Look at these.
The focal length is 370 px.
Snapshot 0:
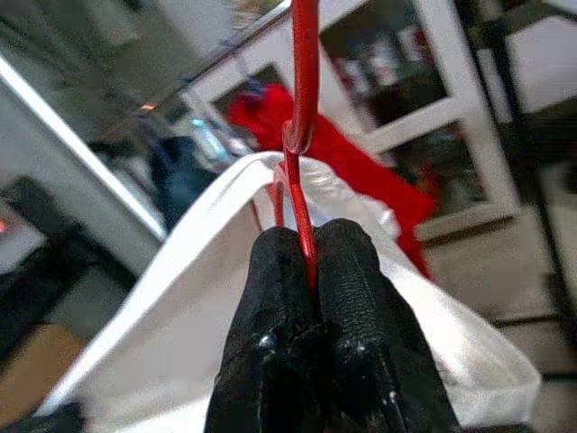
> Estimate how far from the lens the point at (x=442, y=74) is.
Approximately 890 millimeters.
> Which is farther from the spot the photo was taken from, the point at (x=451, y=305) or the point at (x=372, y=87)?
It would be the point at (x=372, y=87).
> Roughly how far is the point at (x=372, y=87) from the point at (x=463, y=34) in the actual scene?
They're about 231 millimeters apart.
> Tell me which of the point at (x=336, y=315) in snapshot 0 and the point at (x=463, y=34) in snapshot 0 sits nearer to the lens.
It's the point at (x=336, y=315) in snapshot 0.
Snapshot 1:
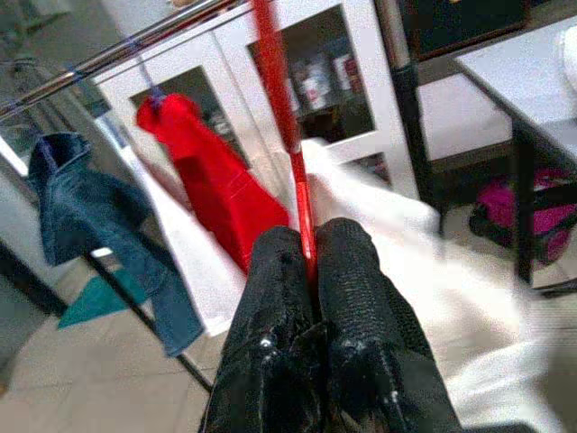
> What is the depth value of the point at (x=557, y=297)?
Estimated at 930 millimeters.
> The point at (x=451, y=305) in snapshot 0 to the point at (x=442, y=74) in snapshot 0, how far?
Estimated: 893 millimeters.
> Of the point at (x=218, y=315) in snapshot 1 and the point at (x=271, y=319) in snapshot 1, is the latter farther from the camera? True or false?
false
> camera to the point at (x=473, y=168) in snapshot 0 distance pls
About 984 millimeters from the camera.
